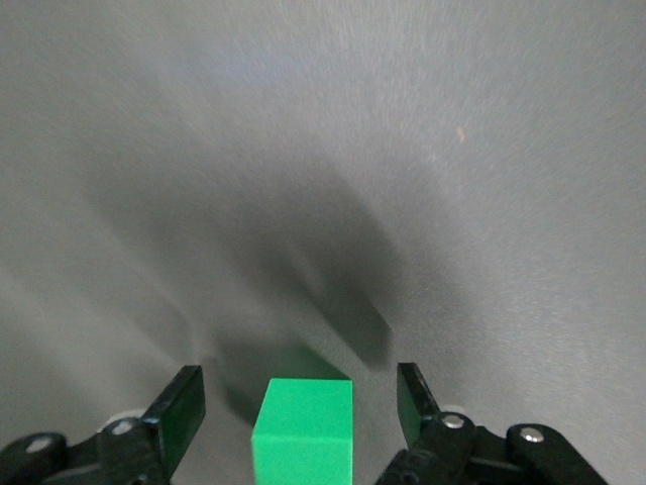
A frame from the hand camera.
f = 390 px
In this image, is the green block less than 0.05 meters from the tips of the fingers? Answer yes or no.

yes

